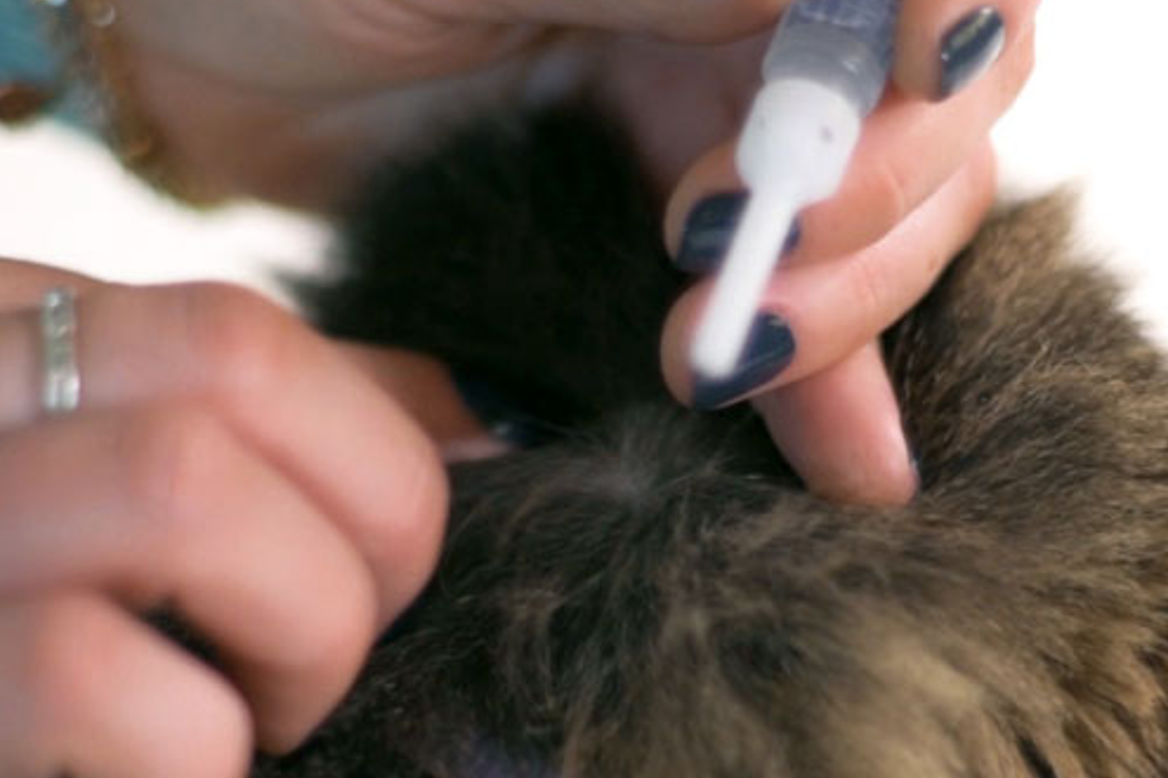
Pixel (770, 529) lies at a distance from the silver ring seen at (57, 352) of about 10.7 centimeters.
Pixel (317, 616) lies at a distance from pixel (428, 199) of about 13.1 centimeters.
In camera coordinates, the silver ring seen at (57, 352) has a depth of 36.2 centimeters.
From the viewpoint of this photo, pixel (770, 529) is 41.7 centimeters away.
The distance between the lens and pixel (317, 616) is 36.2 centimeters.
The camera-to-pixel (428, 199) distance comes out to 47.3 centimeters.
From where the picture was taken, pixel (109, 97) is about 56.8 centimeters away.
